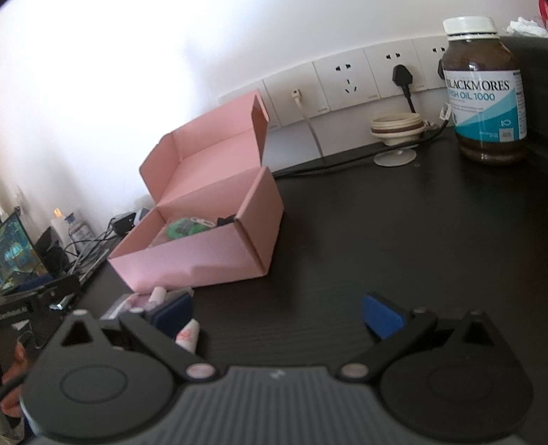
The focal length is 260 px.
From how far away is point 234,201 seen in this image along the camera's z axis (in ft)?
1.04

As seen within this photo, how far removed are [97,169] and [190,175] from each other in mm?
376

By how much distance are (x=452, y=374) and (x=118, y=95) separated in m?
0.61

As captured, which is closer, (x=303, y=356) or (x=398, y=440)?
(x=398, y=440)

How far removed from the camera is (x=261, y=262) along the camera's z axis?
0.21 metres

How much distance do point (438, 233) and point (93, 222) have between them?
79.8 centimetres

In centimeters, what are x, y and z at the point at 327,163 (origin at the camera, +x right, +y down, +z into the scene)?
(8.1, -9.1, 38.4)

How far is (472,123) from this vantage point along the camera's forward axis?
0.657 feet

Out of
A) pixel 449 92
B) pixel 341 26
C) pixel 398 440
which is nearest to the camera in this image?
pixel 398 440

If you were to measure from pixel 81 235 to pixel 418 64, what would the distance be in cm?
88.5

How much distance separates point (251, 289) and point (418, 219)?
0.505 ft

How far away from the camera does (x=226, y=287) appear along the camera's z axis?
0.23 meters

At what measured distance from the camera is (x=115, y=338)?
75mm

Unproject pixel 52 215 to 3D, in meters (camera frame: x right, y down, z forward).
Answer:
(-0.768, -0.034, 0.662)

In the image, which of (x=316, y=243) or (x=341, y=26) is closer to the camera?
(x=316, y=243)

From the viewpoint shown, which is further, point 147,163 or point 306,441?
point 147,163

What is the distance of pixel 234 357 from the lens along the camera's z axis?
156mm

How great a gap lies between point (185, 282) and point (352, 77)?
368mm

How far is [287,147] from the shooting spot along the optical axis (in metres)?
0.43

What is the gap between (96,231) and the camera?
645mm

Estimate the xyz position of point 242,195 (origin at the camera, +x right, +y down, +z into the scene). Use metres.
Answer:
(-0.037, -0.032, 0.311)

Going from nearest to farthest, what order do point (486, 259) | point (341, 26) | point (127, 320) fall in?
point (127, 320), point (486, 259), point (341, 26)

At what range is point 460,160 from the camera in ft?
0.81
